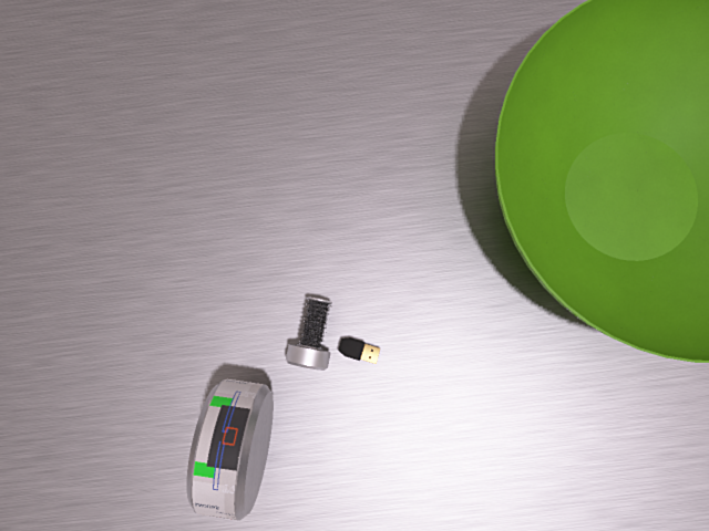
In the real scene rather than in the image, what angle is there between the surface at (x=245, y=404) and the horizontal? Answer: ~50 degrees
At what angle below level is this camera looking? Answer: ~82 degrees
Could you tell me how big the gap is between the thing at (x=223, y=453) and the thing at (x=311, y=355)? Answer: ~2.2 cm
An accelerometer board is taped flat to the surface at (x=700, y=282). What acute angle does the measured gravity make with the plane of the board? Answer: ~51 degrees
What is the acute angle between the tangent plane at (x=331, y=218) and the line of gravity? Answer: ~90 degrees
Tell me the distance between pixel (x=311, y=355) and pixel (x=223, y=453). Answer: ~9.0 cm
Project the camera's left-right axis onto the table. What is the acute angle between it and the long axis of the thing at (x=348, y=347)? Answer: ~17 degrees
